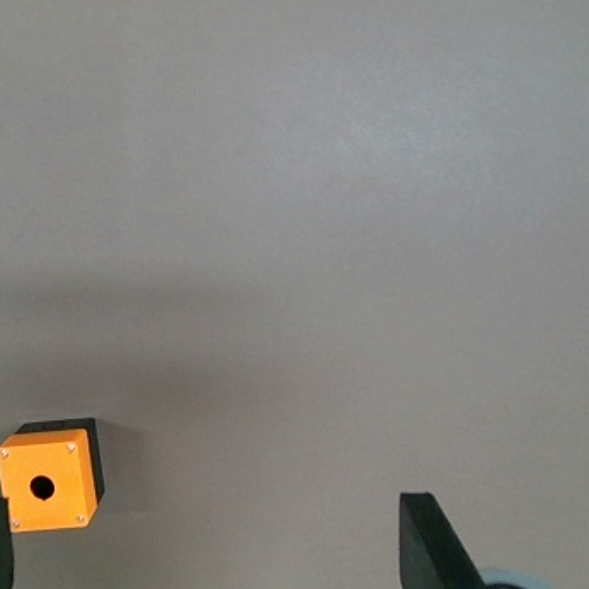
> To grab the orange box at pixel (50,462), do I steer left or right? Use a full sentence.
Horizontally, the orange box at pixel (50,462) is offset from the gripper to the left.
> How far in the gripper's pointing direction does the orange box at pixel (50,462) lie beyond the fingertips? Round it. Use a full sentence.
Along the gripper's pointing direction, the orange box at pixel (50,462) lies ahead of the fingertips by 0.39 meters.
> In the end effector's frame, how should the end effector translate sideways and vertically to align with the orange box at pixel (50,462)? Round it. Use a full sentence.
In gripper coordinates, pointing the fingers straight at the orange box at pixel (50,462) calls for a shift of 0.16 meters to the left and 0.15 meters down.
